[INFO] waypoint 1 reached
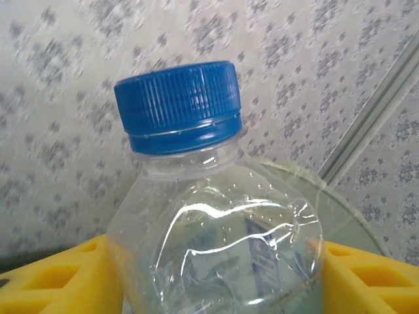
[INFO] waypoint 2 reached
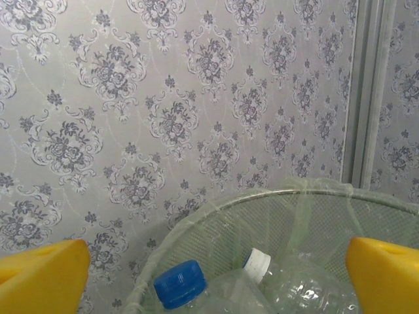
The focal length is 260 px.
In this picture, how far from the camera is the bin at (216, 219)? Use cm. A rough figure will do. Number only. 26
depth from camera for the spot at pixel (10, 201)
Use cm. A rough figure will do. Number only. 24
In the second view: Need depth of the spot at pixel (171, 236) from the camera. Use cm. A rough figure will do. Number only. 22
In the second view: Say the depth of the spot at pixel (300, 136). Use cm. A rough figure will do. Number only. 44
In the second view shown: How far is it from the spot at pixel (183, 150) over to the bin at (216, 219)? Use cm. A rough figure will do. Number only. 10
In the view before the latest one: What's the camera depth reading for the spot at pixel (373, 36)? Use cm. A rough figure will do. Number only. 44
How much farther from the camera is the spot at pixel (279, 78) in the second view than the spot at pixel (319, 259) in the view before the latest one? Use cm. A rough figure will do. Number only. 30
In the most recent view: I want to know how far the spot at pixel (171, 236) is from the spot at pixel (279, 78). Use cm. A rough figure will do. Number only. 27
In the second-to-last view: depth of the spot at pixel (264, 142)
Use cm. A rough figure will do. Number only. 51
